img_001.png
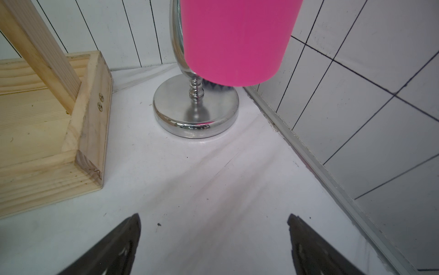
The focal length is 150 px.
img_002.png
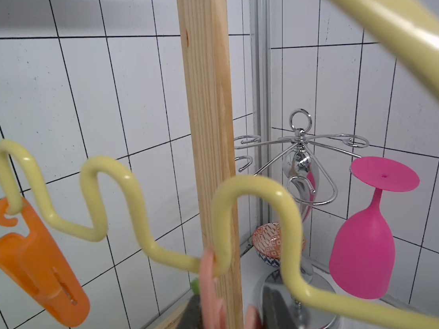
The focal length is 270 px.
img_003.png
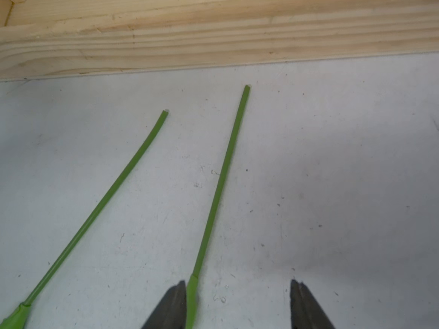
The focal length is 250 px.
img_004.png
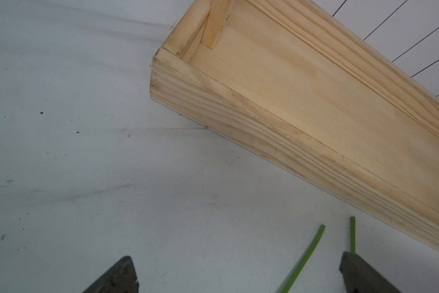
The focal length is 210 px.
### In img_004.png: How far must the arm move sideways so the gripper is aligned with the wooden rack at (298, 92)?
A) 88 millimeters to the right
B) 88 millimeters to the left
A

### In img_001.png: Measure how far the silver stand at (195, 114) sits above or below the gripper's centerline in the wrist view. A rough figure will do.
13 millimeters up

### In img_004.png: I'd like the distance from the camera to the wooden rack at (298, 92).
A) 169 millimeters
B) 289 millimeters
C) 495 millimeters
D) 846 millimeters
B

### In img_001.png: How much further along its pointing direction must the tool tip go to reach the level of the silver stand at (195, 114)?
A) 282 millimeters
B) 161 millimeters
B

